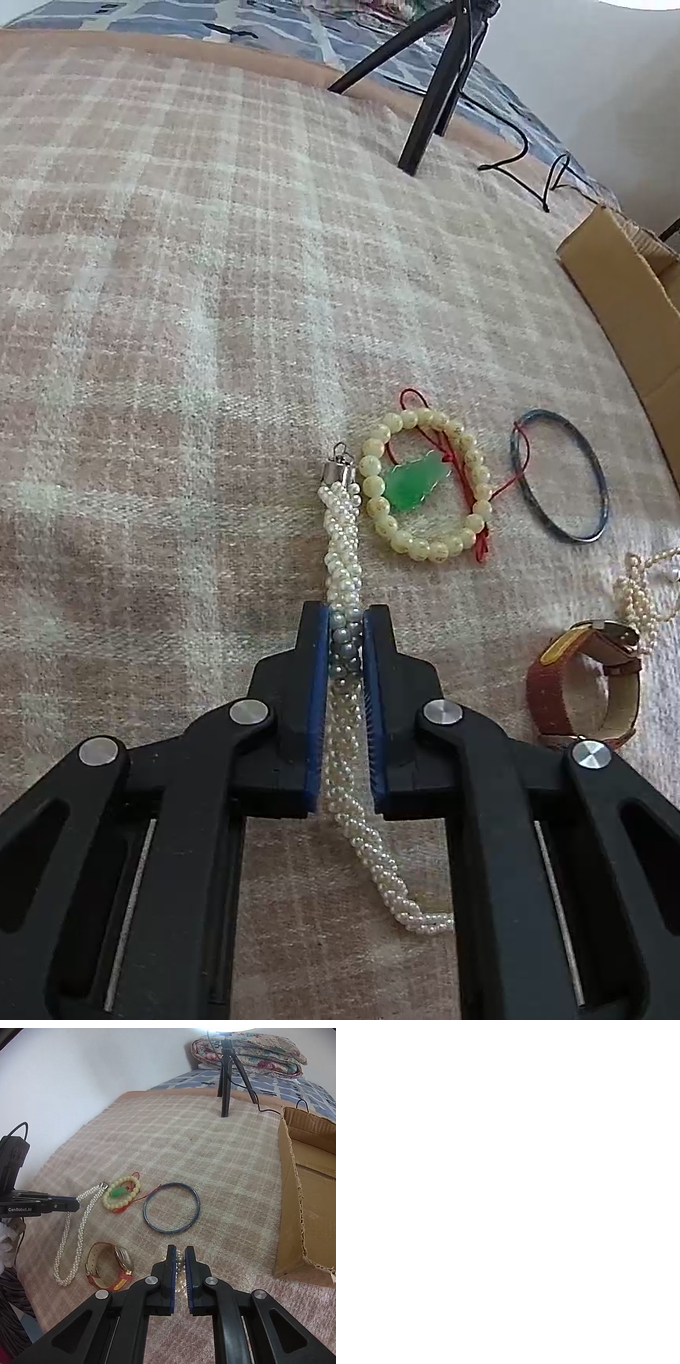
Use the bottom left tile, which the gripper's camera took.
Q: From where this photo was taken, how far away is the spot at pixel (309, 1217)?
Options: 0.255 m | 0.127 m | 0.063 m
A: 0.127 m
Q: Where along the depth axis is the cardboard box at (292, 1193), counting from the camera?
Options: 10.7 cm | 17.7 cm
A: 10.7 cm
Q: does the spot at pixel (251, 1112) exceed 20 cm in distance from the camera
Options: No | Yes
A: Yes
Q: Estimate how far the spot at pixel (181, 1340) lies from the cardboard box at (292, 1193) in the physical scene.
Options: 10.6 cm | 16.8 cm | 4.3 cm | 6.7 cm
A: 16.8 cm
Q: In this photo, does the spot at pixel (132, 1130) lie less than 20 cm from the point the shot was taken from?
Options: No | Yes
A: No
